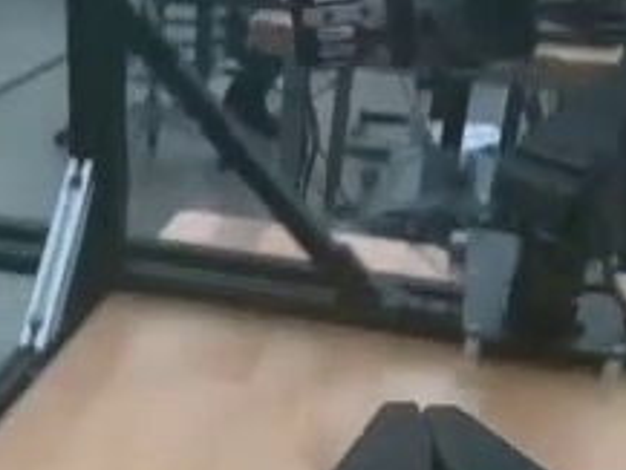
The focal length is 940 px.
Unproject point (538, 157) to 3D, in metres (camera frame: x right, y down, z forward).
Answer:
(0.152, -0.052, 0.640)

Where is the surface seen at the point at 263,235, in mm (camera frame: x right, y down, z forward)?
(-45, 1, 856)

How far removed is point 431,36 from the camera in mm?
516

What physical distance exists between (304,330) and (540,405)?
0.187m

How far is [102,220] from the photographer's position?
737mm

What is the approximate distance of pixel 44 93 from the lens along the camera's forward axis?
12.461 ft

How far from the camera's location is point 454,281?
0.791 meters

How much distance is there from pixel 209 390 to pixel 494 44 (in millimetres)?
296

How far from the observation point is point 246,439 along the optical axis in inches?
23.26

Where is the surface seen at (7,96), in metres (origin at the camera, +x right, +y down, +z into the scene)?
(-1.199, -0.537, 3.729)

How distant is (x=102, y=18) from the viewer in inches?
26.91

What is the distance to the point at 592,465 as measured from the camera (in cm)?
59.6

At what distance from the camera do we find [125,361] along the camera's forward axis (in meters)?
0.663

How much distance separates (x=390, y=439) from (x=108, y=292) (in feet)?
2.246

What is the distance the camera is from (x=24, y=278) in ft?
2.506

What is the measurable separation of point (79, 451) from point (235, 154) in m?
0.254

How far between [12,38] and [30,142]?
1222 mm
